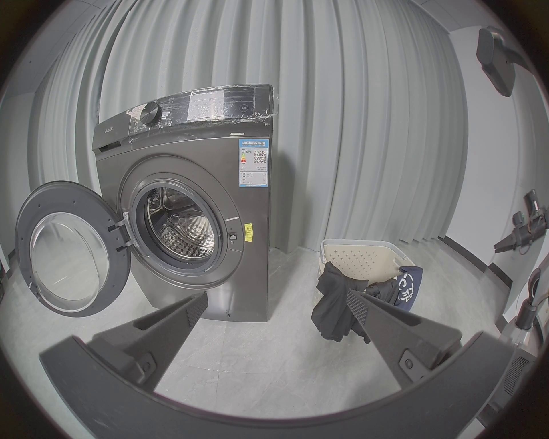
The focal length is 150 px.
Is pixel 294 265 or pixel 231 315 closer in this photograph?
pixel 231 315

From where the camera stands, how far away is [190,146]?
296mm

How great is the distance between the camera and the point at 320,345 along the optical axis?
487mm

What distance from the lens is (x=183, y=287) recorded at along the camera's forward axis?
1.567 ft

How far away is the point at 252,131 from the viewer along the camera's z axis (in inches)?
11.51

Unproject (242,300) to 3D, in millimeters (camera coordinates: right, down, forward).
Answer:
(-118, 306, 507)

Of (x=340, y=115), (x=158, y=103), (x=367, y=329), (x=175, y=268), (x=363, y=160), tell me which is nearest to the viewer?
(x=367, y=329)

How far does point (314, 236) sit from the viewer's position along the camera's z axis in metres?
1.08

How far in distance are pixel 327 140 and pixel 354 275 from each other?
78.6 centimetres

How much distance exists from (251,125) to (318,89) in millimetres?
811

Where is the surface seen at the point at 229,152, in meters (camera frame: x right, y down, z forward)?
(-0.100, -0.150, 0.308)

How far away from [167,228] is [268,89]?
0.70 metres

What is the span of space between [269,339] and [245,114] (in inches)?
30.51

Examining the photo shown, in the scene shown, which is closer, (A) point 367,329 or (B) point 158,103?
(A) point 367,329

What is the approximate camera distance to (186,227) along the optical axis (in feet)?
2.25

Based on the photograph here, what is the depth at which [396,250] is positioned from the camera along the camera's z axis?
1.804 ft

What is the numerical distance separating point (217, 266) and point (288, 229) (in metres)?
0.64

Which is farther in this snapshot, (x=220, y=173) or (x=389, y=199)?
(x=389, y=199)

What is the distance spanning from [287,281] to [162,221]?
0.76m

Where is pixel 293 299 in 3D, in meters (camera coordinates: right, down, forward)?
(0.100, 0.428, 0.725)

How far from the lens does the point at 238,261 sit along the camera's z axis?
43.4cm

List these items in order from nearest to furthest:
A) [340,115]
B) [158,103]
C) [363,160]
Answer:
[158,103] → [340,115] → [363,160]

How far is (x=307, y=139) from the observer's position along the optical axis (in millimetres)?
830
